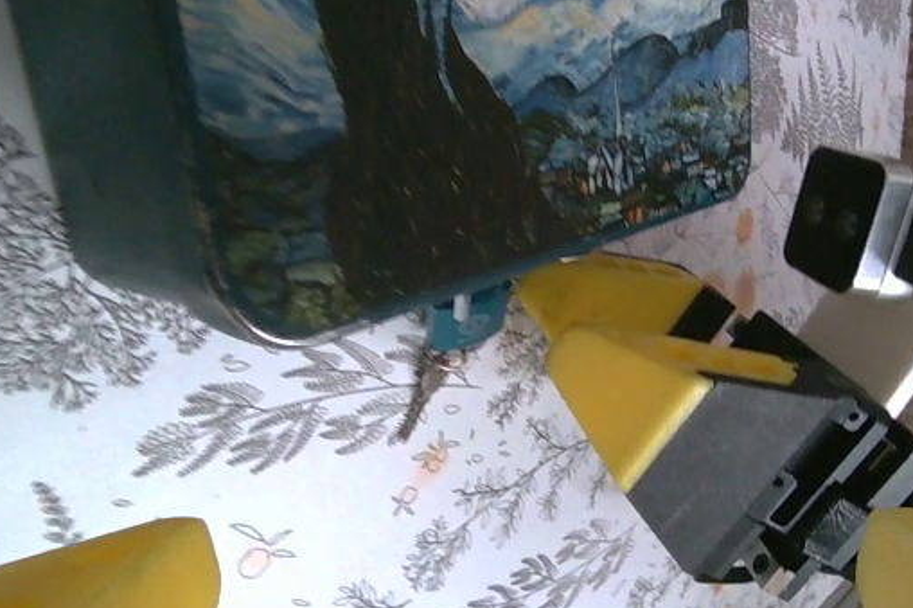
<question>In order to align with the dark-blue swirly-print box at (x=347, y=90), should the arm translate left or right?</question>
<answer>left</answer>
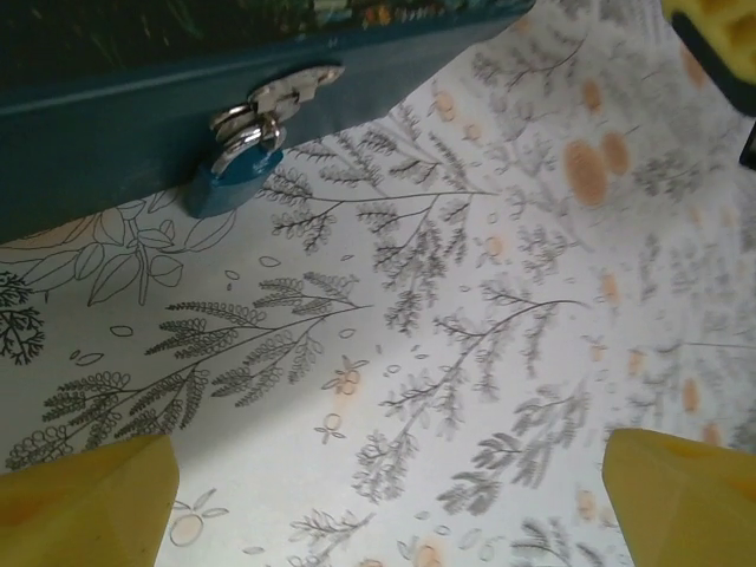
<question>In order to align with the padlock at (x=251, y=135), should the arm translate left or right?</question>
<answer>left</answer>
